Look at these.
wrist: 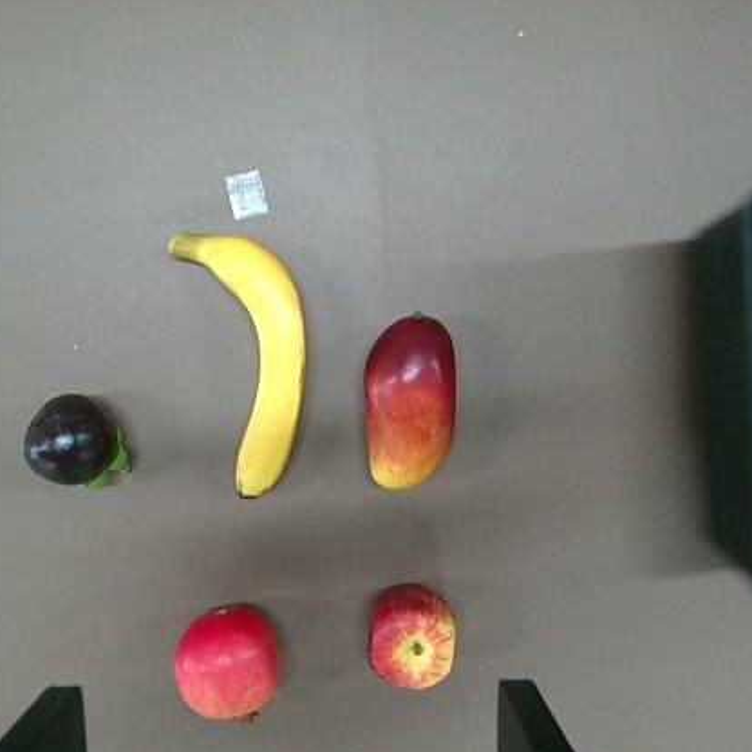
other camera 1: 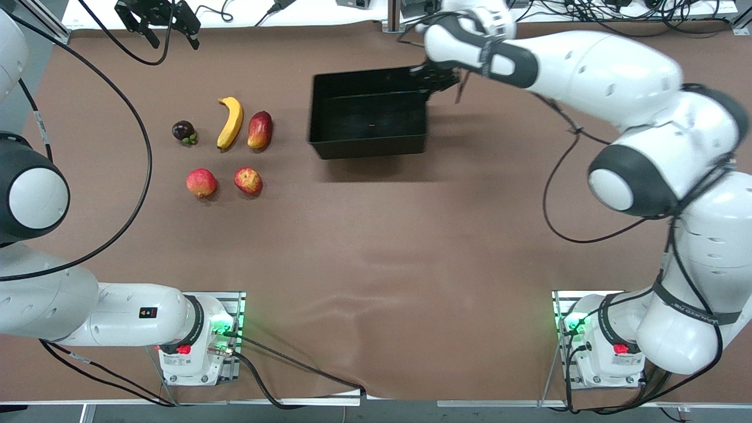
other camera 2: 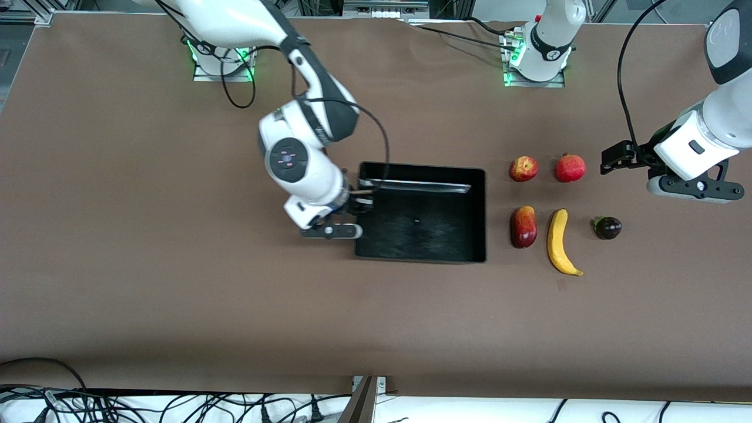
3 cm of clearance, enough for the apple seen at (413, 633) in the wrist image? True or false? False.
